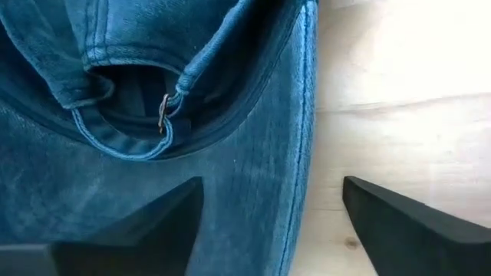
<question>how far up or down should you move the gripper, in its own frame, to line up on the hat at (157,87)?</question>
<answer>3.8 cm up</answer>
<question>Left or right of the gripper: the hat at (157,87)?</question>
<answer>Left</answer>
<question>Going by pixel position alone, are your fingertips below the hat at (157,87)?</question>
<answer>Yes</answer>
